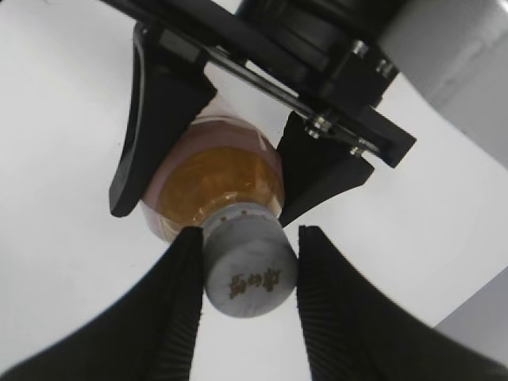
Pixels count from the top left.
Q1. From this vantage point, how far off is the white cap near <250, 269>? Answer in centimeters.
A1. 11.5 cm

